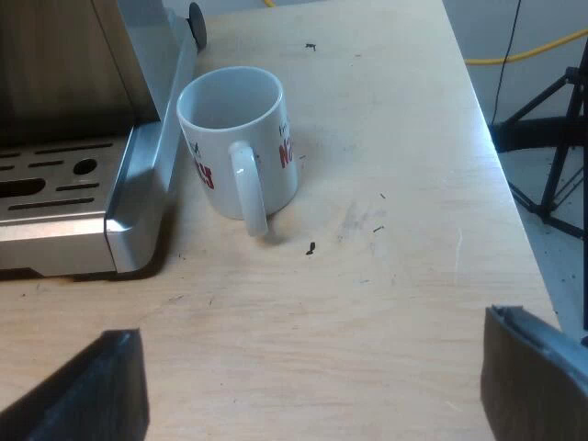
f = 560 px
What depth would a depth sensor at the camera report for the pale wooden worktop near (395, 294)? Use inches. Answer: 15.8
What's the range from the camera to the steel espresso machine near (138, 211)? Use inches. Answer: 16.3
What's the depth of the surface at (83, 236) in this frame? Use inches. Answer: 15.9
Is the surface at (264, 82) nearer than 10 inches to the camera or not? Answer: no
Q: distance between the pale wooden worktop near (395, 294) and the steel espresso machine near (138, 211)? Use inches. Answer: 7.8
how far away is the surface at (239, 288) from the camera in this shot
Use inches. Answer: 16.6
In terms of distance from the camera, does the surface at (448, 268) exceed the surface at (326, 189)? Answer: no
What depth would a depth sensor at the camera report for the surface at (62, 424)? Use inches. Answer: 3.0
